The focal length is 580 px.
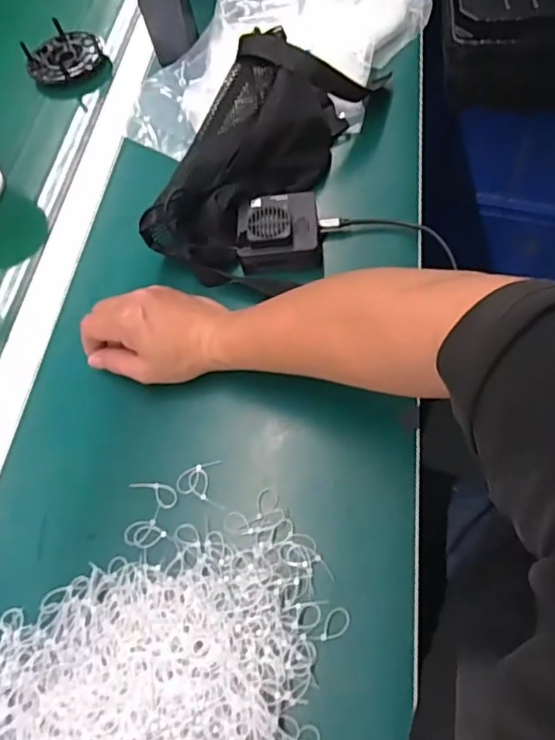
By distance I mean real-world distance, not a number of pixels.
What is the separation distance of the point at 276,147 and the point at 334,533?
1.190 feet

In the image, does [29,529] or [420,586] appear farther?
[29,529]

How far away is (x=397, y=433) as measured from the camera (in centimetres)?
46.5

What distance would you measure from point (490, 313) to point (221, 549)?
27.4 cm

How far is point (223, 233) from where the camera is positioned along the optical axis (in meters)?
0.539

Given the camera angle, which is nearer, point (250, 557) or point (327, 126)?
point (250, 557)

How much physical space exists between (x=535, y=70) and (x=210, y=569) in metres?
0.797

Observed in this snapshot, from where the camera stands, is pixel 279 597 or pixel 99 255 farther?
pixel 99 255

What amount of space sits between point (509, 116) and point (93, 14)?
2.351ft

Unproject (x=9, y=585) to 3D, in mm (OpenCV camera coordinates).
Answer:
(-201, 161, 459)

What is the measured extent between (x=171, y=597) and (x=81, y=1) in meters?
0.966

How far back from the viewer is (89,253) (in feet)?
1.921

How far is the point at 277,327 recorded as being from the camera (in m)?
0.428

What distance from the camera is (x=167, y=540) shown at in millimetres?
456

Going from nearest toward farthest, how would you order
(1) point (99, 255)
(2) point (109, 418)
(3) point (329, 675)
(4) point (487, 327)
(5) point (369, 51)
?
(4) point (487, 327) < (3) point (329, 675) < (2) point (109, 418) < (1) point (99, 255) < (5) point (369, 51)

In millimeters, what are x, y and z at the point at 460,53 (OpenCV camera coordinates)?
(248, -428, 741)

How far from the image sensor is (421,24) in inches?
26.82

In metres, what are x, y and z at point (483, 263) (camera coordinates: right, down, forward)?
(0.425, -0.221, 1.159)

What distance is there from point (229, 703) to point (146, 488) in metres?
0.166

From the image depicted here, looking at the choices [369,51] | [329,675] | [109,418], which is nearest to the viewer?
[329,675]

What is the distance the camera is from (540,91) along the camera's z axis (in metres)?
0.841

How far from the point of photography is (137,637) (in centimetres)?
41.1

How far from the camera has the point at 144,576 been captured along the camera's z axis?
43.9cm
